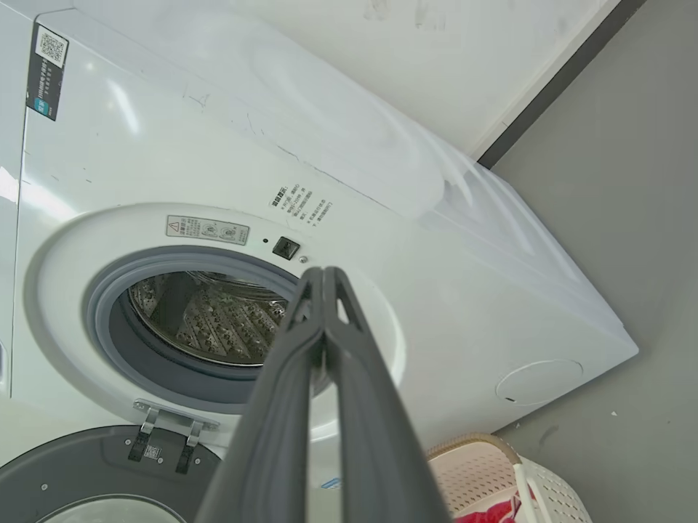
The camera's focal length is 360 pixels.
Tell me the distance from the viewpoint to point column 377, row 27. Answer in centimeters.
74.7

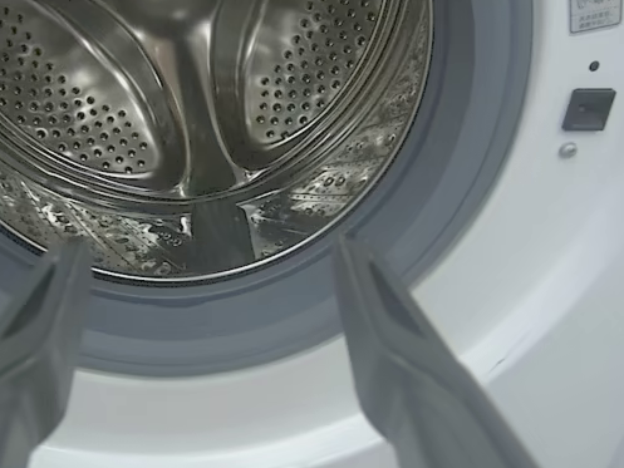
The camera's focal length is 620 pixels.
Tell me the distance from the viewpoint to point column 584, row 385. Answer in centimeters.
41.9

